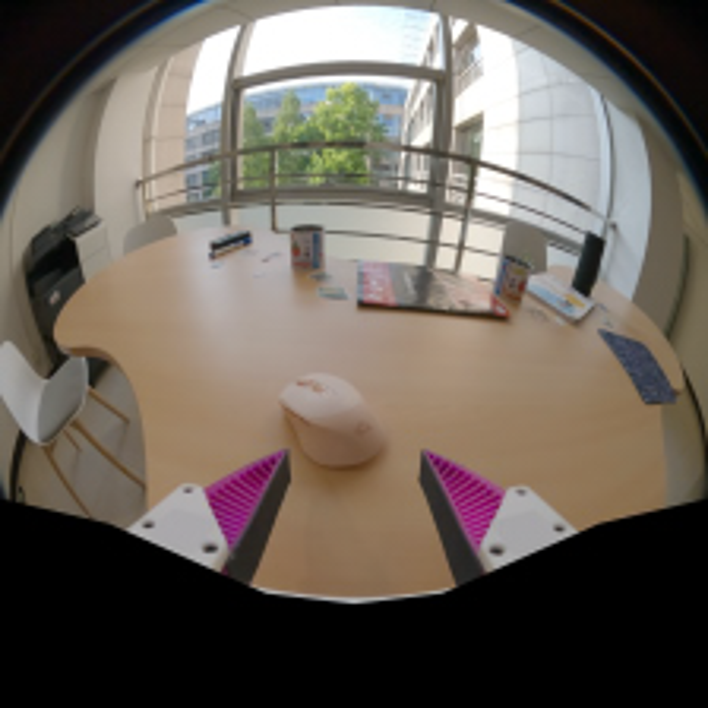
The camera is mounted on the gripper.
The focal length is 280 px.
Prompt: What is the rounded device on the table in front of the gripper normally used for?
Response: Moving a computer's cursor

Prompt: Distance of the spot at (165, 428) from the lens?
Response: About 23.4 cm.

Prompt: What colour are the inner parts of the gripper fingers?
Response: Magenta

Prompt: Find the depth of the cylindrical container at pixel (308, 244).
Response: About 52.3 cm.

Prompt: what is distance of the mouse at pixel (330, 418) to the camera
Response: About 22.1 cm.

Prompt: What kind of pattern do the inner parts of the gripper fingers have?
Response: Parallel ridges

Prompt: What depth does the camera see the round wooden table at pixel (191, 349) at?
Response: About 33.6 cm.

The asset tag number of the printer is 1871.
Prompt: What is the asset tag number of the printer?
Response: 1871

